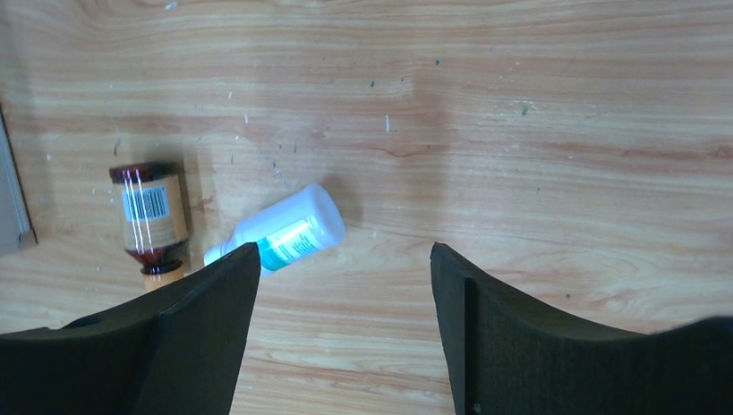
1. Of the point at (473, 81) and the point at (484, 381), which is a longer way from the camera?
The point at (473, 81)
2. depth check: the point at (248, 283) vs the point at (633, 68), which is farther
The point at (633, 68)
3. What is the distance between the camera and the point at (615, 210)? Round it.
26 centimetres
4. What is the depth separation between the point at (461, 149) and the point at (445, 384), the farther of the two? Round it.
4 centimetres
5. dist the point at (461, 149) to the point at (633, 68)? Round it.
12 centimetres
